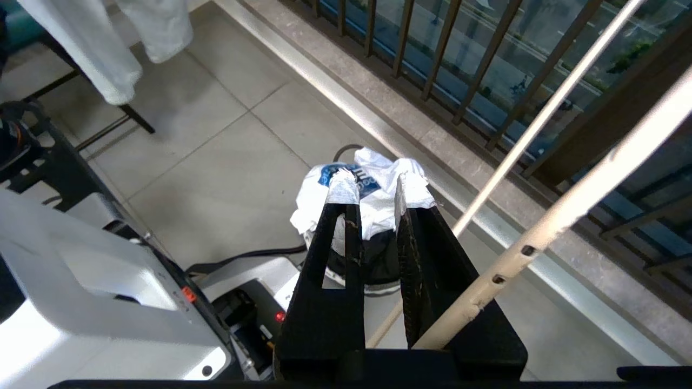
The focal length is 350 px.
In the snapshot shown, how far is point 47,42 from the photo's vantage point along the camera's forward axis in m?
1.133

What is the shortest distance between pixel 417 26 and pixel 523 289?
919mm

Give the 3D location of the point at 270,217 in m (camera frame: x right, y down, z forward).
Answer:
(-0.300, 0.071, 1.315)

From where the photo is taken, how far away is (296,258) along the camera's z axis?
3.984 ft

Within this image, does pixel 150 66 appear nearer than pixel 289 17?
No

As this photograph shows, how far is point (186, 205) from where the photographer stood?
1334mm

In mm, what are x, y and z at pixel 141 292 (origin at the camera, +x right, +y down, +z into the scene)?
(-228, 102, 380)

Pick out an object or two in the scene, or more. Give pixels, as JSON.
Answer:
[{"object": "rail", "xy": [546, 227]}]

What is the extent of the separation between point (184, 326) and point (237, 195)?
104.9 cm

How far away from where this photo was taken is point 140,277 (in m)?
0.372

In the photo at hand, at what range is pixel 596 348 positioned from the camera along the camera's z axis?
1125mm

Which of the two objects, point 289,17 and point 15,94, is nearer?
point 289,17

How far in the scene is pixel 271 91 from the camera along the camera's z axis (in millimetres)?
1523

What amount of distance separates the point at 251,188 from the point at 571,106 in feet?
3.494

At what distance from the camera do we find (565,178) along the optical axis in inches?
37.14

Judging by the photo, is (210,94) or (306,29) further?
(210,94)

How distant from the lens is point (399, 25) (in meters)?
1.013

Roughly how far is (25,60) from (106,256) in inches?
74.92
